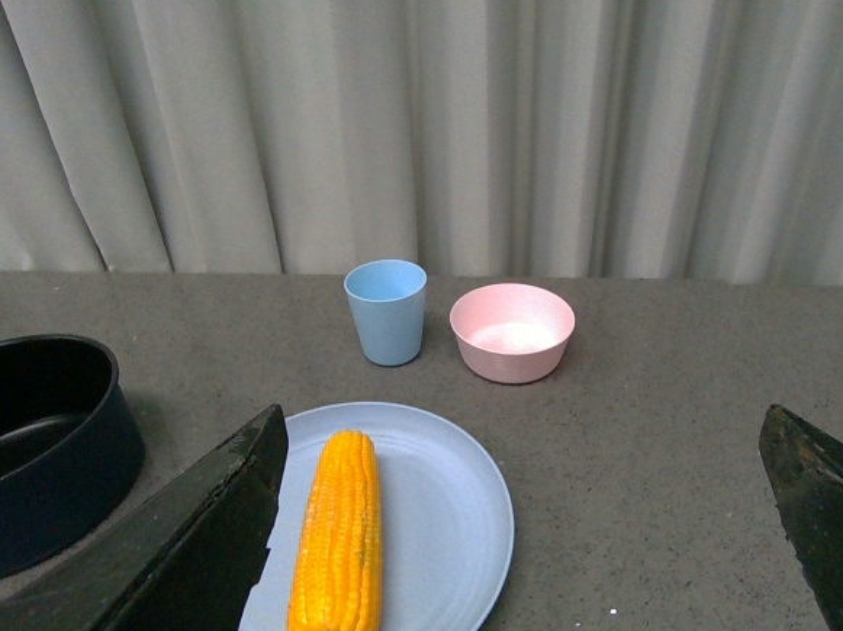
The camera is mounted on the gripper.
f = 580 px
How far does the hand have to reach forward to get level with the plate near (x=450, y=530)? Give it in cm. Leave out the unit.
18.3

How far does the hand have to reach forward to get level with the corn? Give it in cm. Leave out the unit.
13.2

Can you confirm the plate near (x=450, y=530) lies to the right of the end effector?
nope

Say whether the corn is left of the gripper.
yep

